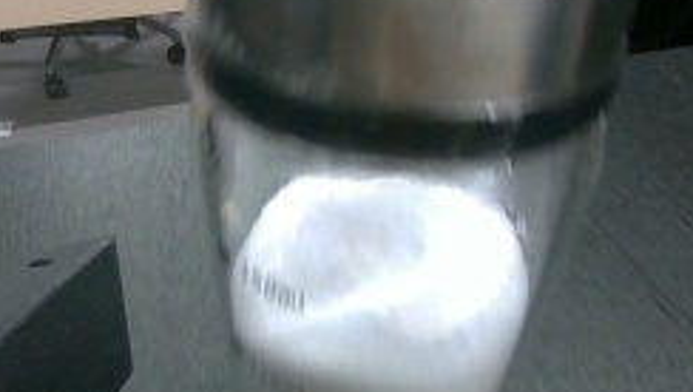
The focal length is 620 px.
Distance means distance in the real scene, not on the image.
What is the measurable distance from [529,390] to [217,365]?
74mm

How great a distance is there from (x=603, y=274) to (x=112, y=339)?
0.14 m

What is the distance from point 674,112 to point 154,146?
19.8cm

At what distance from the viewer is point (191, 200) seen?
19.1 centimetres

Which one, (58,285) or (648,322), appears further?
(648,322)

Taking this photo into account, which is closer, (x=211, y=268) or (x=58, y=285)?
(x=58, y=285)

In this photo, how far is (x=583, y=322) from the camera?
0.16 meters

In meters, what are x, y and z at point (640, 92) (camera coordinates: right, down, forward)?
(0.122, -0.043, 0.251)

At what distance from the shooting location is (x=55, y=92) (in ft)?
5.59

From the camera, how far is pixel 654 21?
1.43 meters

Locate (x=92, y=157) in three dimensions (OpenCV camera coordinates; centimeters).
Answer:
(-8.3, -1.2, 20.5)

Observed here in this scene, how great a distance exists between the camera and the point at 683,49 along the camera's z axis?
0.28 m

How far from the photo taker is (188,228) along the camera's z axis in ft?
0.60

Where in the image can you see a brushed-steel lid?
(418, 32)

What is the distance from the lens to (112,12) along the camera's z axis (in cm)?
140.5

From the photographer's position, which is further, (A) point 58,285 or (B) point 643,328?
(B) point 643,328

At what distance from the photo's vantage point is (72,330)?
0.08 meters

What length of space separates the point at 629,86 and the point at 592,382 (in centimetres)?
15.5
